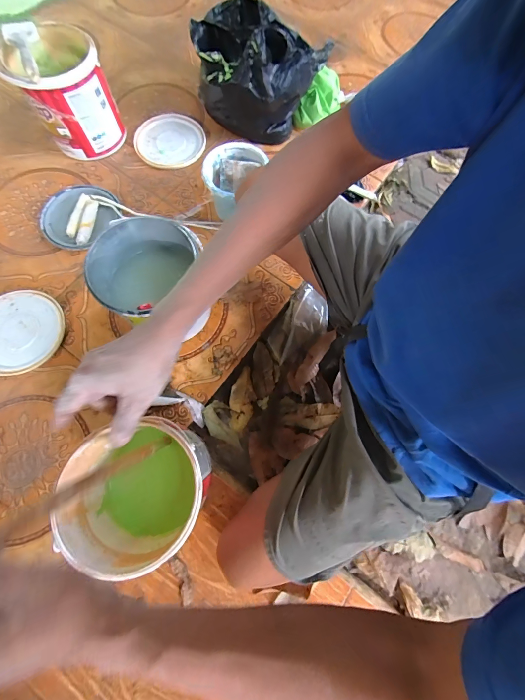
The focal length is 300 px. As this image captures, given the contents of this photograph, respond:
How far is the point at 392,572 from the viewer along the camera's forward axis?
0.567 meters

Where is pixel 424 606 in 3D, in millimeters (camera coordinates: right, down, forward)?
(289, 454, 558)

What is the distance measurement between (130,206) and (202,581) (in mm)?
794

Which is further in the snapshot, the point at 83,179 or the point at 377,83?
the point at 83,179

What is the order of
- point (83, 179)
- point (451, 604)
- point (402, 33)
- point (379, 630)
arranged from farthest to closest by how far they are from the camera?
point (402, 33) → point (83, 179) → point (451, 604) → point (379, 630)

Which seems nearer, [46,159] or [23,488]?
[23,488]

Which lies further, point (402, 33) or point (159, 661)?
point (402, 33)

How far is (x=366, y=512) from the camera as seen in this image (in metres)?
0.395

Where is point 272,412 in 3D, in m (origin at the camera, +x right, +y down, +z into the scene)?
(0.021, 0.121, 0.614)

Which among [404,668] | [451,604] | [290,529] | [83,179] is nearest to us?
[404,668]

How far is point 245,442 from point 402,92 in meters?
0.559

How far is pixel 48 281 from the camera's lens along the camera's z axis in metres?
0.671

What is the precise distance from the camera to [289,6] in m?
0.945

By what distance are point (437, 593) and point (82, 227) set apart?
103.6 cm

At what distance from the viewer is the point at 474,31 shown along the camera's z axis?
17.5cm

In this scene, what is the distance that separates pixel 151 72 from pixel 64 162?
0.400m

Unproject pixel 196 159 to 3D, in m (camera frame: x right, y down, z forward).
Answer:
(-0.169, -0.499, 0.770)

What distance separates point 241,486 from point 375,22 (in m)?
1.479

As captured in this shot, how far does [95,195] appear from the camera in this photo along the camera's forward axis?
28.16 inches

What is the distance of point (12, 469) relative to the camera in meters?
0.577

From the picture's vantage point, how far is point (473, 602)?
58.0 centimetres

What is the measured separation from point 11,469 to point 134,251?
1.502 feet

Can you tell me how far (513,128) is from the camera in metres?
0.186
